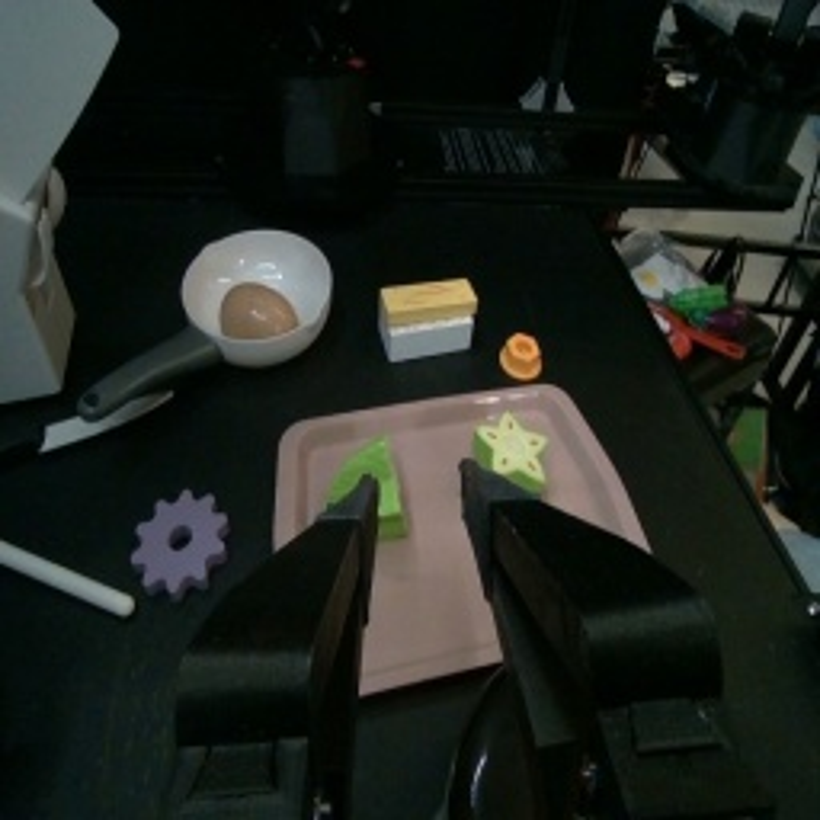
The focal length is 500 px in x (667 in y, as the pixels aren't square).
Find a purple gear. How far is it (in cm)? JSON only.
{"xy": [177, 552], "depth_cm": 29.6}
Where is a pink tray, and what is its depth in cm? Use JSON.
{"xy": [430, 616], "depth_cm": 28.9}
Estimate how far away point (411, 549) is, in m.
0.313
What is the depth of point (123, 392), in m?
0.328
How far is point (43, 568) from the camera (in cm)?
28.1
